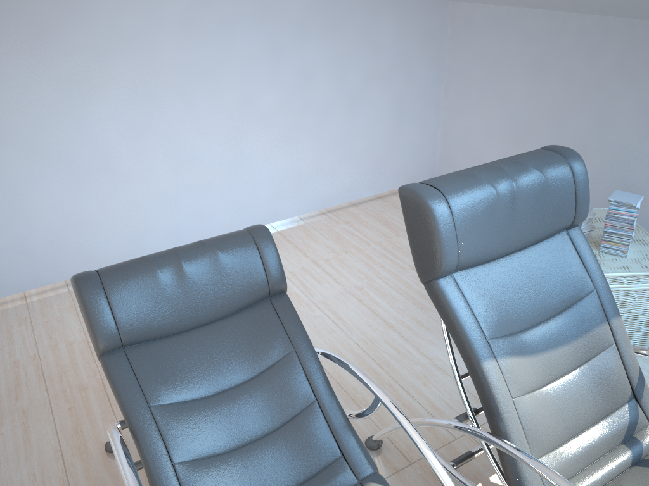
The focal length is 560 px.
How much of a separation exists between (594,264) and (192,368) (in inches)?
58.7

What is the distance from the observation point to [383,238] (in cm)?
412

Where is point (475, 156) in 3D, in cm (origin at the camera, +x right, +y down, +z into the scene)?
(122, -70, 455)

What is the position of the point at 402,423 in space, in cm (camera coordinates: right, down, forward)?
(23, 55, 170)

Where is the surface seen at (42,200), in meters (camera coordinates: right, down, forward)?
(-1.69, -0.25, 3.38)

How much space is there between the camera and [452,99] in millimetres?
4605

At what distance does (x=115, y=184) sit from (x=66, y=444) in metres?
1.67

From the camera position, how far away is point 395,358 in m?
2.95

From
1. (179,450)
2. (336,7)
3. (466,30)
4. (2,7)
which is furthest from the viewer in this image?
(466,30)

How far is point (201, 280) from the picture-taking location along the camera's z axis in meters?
2.05

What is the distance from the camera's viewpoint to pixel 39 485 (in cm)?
231

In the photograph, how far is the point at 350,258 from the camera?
3879mm

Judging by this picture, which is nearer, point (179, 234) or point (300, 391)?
point (300, 391)

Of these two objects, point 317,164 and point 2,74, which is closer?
point 2,74

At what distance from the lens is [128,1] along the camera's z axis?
3.19 meters

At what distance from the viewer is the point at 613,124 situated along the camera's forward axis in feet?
11.3

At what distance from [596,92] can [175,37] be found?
8.57 ft

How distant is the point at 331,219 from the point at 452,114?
53.3 inches

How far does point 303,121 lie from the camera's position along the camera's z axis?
4094 millimetres

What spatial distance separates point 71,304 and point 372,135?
2.51m

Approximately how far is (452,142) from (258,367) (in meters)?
3.28

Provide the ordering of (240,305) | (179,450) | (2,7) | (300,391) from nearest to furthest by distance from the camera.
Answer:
(179,450) → (300,391) → (240,305) → (2,7)

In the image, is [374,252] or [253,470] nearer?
[253,470]
